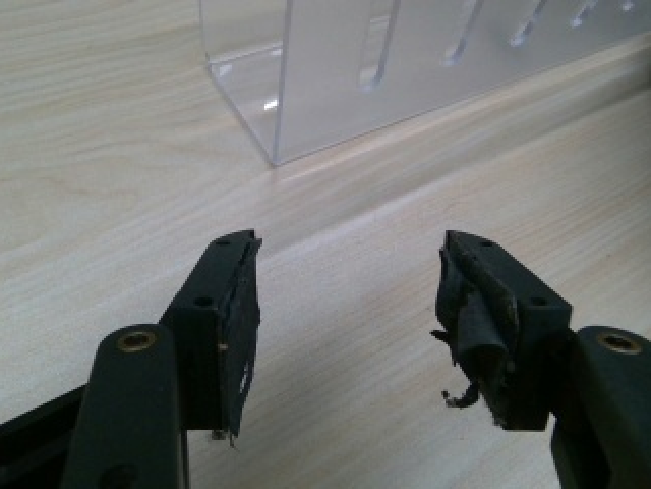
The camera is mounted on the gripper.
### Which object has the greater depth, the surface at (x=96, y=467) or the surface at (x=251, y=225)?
surface at (x=251, y=225)

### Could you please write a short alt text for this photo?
An open black robot gripper with worn pads points towards a clear slotted plastic object on a pale wood-grain surface.

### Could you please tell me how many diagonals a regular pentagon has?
A regular pentagon has five diagonals.

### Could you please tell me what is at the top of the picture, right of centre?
A clear plastic piece with slots

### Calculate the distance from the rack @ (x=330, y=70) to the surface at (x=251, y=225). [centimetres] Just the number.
6.1

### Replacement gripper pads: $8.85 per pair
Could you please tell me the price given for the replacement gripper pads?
$8.85 per pair

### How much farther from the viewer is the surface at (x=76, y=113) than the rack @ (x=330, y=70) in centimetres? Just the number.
3.3

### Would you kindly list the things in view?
Two black gripper fingers, a clear slotted plastic object, a wood-grain surface

